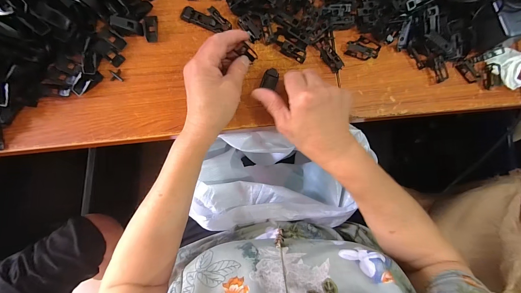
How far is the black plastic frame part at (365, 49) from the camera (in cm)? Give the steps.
Edges: (346, 43), (378, 54)
Actual size ≈ 5.1 cm
Size in pixels = √((378 - 346)² + (54 - 43)²) = 34 px
Focal length ≈ 250 px
Distance = focal length × actual size / size in pixels = 250 × 5.1 / 34 = 37.5 cm
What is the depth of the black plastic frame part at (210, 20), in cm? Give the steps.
Edges: (182, 9), (232, 28)
Actual size ≈ 7.6 cm
Size in pixels = √((232 - 182)² + (28 - 9)²) = 53 px
Distance = focal length × actual size / size in pixels = 250 × 7.6 / 53 = 35.8 cm
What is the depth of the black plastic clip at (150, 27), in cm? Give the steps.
Edges: (149, 15), (150, 42)
Actual size ≈ 3.8 cm
Size in pixels = √((150 - 149)² + (42 - 15)²) = 27 px
Distance = focal length × actual size / size in pixels = 250 × 3.8 / 27 = 35.2 cm
